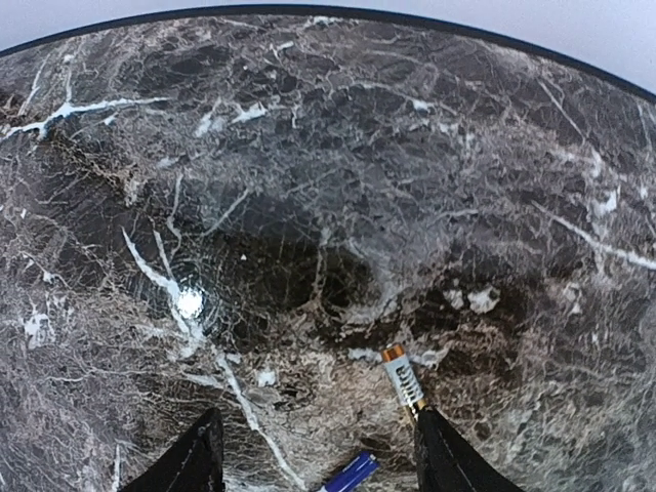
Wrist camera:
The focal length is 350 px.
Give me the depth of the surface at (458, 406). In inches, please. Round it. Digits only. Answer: 6
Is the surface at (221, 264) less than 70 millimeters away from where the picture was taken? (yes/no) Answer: No.
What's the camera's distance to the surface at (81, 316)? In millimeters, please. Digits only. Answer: 170
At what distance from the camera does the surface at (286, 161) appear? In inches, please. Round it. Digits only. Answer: 7
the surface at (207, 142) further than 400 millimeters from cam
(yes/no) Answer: No.
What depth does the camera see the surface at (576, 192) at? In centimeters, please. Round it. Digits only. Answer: 16
